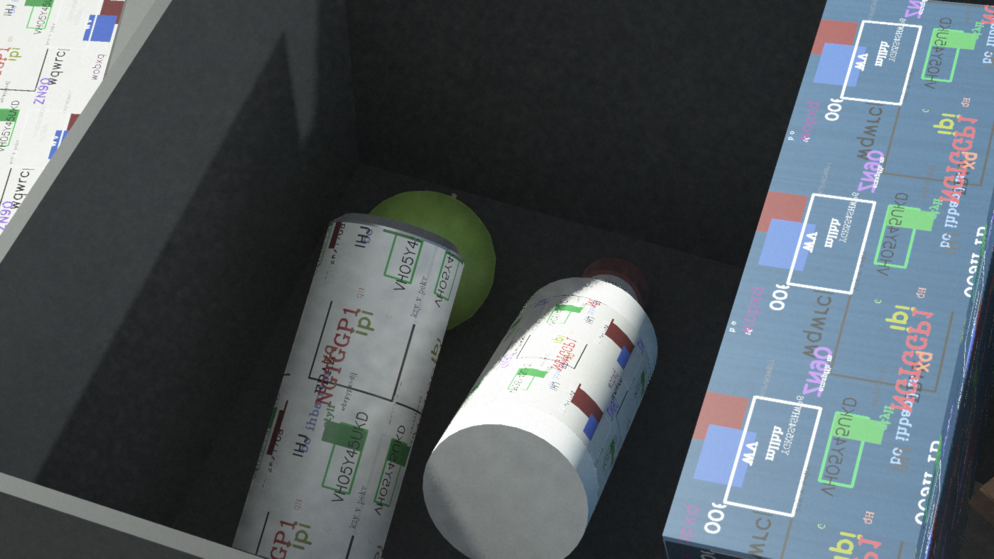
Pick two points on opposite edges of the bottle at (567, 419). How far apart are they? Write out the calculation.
Actual span ≈ 5.6 cm
Opposite edges: (480, 375), (621, 446)
Span in the image = sqrt((621 - 480)^2 + (446 - 375)^2) = 158 px
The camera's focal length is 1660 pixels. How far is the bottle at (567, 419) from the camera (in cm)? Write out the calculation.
Depth = focal length * actual span / span in the image = 1660 * 5.6 / 158 = 58.8 cm
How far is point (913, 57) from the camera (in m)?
0.520
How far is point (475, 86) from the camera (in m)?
0.693
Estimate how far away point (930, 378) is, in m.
0.449
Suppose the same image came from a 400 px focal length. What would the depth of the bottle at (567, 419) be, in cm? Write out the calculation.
Depth = focal length * actual span / span in the image = 400 * 5.6 / 158 = 14.2 cm
